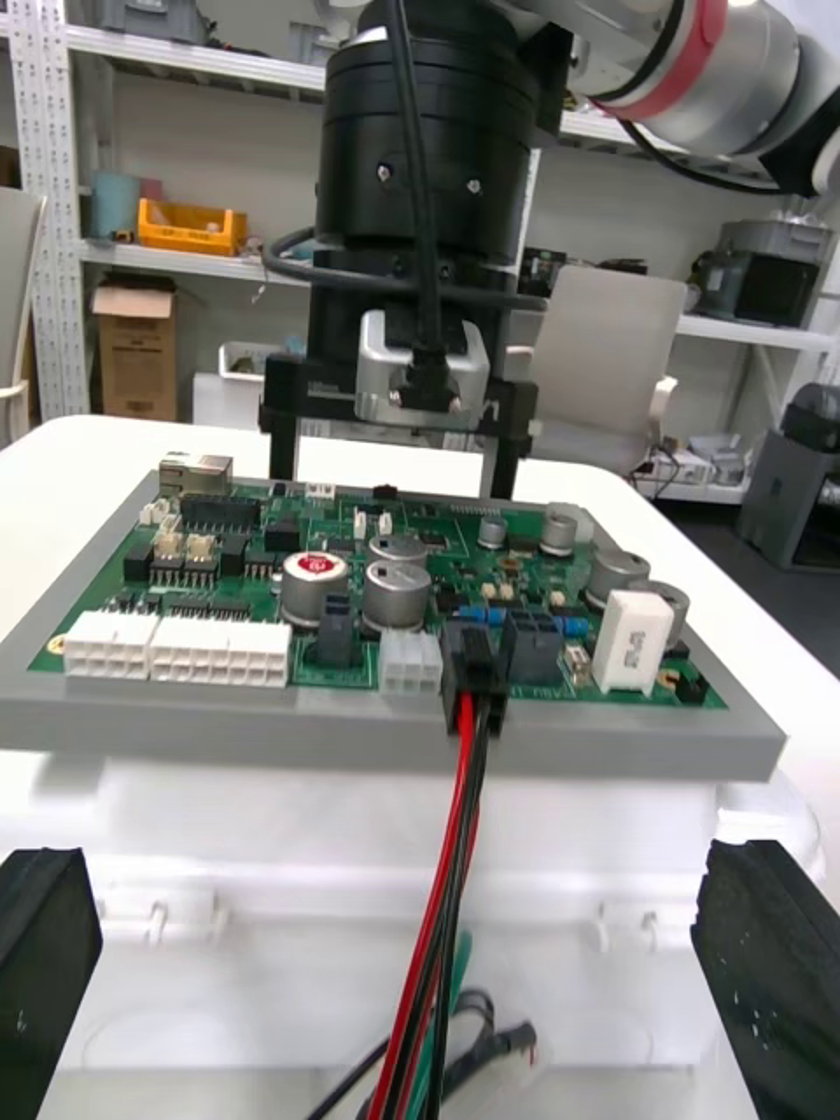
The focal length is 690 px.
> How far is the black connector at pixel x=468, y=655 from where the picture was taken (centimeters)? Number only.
16.0
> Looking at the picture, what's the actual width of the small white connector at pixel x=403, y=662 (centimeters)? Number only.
1.5
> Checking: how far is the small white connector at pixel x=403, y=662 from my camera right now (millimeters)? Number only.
165
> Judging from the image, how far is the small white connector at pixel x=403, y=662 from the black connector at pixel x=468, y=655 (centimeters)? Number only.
1.6
